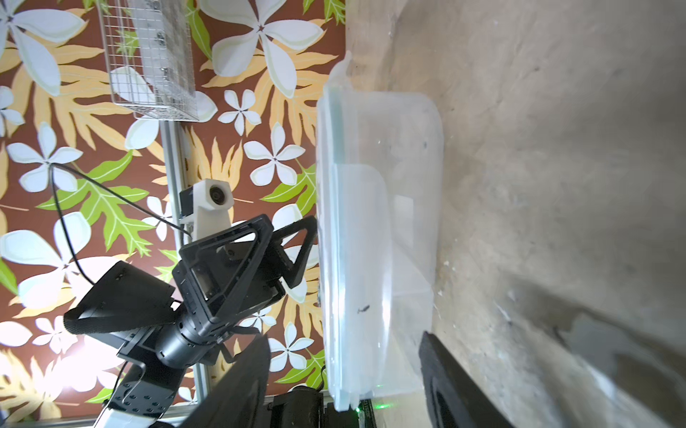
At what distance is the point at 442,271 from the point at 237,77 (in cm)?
61.5

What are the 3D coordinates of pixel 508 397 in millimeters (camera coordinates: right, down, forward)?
(64, 66, 93)

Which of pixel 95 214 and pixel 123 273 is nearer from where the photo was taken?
pixel 123 273

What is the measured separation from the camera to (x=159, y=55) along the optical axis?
15.57 inches

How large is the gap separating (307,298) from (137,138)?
0.558m

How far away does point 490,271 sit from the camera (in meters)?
0.100

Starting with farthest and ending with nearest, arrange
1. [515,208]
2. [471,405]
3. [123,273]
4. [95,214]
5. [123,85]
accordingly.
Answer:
[95,214]
[123,85]
[123,273]
[515,208]
[471,405]

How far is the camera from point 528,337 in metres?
0.082

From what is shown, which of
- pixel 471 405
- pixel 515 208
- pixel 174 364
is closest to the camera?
pixel 471 405

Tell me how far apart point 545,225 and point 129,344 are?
1.149 ft

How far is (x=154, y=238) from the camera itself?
1.986 feet

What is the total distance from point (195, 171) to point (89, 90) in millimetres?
265

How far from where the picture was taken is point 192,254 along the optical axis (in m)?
0.199

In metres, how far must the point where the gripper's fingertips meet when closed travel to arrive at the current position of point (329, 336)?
0.029

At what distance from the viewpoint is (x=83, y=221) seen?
580mm

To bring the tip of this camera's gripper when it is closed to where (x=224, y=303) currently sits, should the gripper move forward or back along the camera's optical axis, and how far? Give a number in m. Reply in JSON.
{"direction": "forward", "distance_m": 0.089}

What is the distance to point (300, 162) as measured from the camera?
0.614 meters

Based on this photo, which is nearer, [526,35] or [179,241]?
[526,35]

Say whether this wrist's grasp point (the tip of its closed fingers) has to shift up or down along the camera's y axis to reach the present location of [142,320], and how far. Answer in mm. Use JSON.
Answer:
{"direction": "down", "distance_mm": 44}

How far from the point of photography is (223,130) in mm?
580

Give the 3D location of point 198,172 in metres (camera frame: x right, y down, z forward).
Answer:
(-0.353, -0.093, 0.591)

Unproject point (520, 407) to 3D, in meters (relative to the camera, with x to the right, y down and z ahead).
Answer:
(0.065, 0.066, 0.087)

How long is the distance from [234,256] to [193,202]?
0.085m

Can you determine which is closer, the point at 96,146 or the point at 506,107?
the point at 506,107

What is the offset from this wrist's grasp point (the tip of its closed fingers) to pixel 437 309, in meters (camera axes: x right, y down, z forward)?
(0.058, 0.004, 0.051)

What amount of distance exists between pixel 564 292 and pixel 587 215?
2.2 centimetres

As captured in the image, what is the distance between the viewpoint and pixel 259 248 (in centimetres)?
18.8
